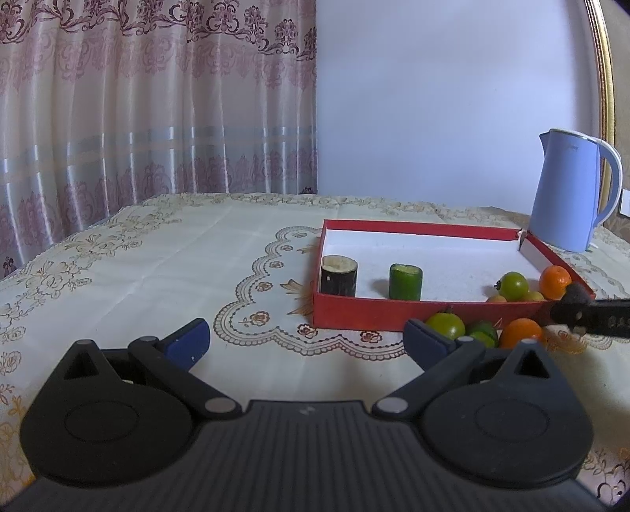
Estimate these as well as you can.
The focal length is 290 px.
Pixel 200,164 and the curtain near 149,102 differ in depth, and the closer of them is the curtain near 149,102.
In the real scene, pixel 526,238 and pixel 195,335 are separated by 0.458m, point to point.
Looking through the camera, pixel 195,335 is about 0.121m away.
